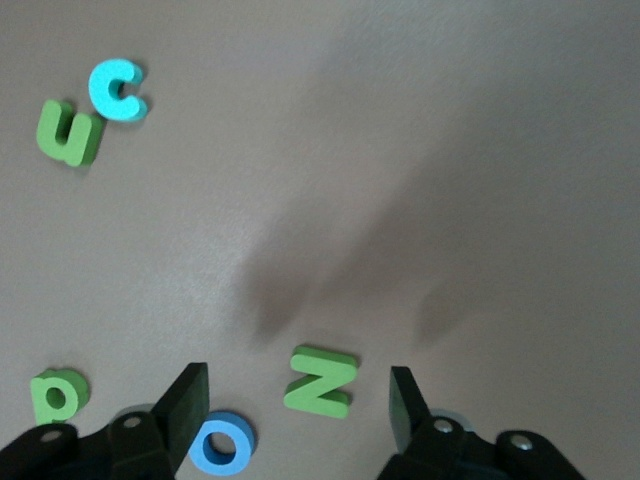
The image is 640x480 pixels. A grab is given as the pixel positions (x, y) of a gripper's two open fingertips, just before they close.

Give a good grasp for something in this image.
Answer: [[305, 435], [325, 320]]

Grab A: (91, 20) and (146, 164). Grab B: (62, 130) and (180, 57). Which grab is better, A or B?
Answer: A

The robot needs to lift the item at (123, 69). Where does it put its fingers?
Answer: [[107, 33], [135, 151]]

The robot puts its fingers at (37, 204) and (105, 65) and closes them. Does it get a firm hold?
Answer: No

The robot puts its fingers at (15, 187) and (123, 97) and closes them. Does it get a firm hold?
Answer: No

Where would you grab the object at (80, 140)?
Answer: [[24, 113], [117, 156]]

